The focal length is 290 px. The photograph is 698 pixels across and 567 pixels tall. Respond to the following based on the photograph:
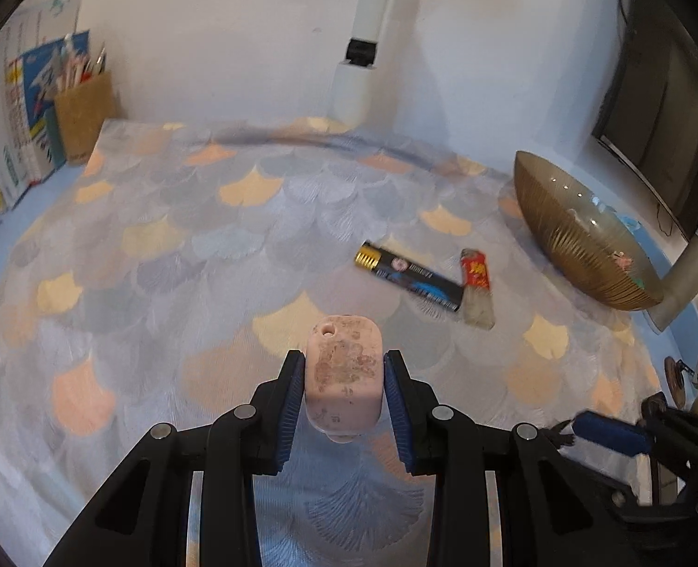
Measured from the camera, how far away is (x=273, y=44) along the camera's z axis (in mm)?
260

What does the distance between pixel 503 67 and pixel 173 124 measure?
1.477 feet

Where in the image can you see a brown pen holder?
[83, 114]

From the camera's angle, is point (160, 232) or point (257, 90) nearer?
point (160, 232)

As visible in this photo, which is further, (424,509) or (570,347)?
(570,347)

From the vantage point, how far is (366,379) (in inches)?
4.34

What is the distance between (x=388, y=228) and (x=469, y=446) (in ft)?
0.638

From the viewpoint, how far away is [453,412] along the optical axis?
77 mm

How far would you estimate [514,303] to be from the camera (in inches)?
8.22

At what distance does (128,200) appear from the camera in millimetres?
202

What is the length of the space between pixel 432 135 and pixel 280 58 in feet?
0.790

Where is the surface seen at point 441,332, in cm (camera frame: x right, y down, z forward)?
(6.0, 3.1, 17.6)

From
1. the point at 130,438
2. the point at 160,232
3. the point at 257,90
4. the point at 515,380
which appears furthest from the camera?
the point at 257,90

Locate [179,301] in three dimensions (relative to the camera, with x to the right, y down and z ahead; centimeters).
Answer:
(-10.2, 1.1, 15.1)

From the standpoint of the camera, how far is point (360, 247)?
7.85 inches

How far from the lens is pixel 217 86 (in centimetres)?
29.2

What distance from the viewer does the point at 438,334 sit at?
0.174 meters

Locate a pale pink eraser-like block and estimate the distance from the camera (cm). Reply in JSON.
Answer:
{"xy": [343, 376], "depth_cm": 11.1}

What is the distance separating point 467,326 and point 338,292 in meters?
0.091
